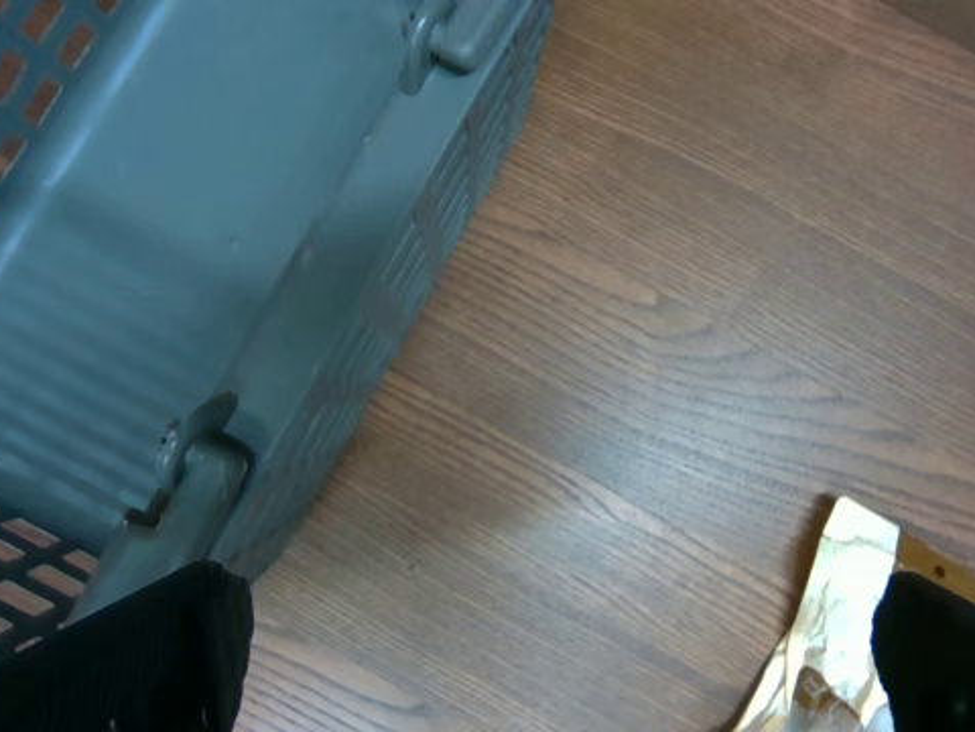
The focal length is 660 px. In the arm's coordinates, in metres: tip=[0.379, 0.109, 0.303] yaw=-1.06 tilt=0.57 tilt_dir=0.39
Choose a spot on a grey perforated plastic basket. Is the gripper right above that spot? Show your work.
Grey perforated plastic basket: at (200, 169)
Spot straight below the gripper: (515, 477)
Error right in the image ~ -0.196 m
Error up in the image ~ 0.184 m
Image right, in the arm's axes = (cos(yaw), sin(yaw)) = (cos(-1.06), sin(-1.06)) = (0.489, -0.872)
Image up, in the arm's axes = (-sin(yaw), cos(yaw)) = (0.872, 0.489)
Move = error right * image right + error up * image up = -0.196 * (0.489, -0.872) + 0.184 * (0.872, 0.489) = (0.065, 0.261) m
New position = tip + move = (0.379, 0.109) + (0.065, 0.261) = (0.444, 0.370) m
Distance to move = sqrt(0.065**2 + 0.261**2) = 0.269 m
Lined up (within 0.02 m)? 0.269 >= 0.02, so no
